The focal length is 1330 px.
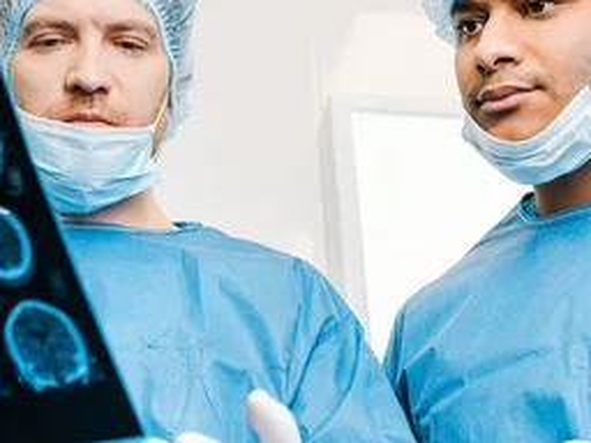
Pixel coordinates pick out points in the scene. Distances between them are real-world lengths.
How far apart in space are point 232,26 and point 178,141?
257mm

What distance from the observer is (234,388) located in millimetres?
1446

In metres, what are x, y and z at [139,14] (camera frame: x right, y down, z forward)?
(-0.20, -0.26, 1.68)

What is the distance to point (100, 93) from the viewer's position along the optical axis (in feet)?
5.18

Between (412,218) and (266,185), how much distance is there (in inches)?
9.8

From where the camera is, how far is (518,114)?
161 cm

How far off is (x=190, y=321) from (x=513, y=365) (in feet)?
1.20

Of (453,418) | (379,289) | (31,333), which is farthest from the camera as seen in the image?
(379,289)

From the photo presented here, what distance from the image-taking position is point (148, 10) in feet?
5.58

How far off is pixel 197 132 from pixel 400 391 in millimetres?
734

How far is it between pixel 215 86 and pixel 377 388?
0.94 metres

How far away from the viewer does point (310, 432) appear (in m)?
1.41

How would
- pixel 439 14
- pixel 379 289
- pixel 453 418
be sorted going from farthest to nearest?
pixel 379 289, pixel 439 14, pixel 453 418

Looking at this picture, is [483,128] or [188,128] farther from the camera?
[188,128]

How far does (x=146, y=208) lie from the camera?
169cm

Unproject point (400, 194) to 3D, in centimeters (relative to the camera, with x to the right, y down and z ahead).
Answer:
(18, -4, 224)

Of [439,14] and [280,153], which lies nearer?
[439,14]

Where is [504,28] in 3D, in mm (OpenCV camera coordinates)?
(255, -236, 1634)

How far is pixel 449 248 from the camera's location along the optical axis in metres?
2.23

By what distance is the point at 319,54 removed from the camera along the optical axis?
2.37 metres

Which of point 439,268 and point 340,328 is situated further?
point 439,268

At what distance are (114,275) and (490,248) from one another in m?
0.52

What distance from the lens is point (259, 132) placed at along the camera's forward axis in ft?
7.46
